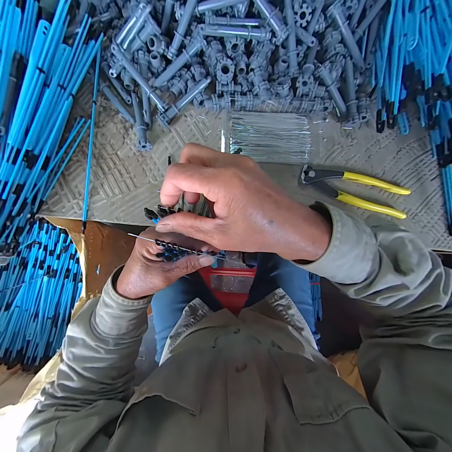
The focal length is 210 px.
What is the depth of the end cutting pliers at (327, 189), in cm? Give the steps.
Edges: (302, 166), (407, 195)
Real span parallel to the image plane ≈ 16.6 cm
Span in pixels = √((407 − 302)² + (195 − 166)²) = 109 px
Distance from the camera = focal length × real span ÷ span in pixels = 210 × 16.6 ÷ 109 = 32.0 cm
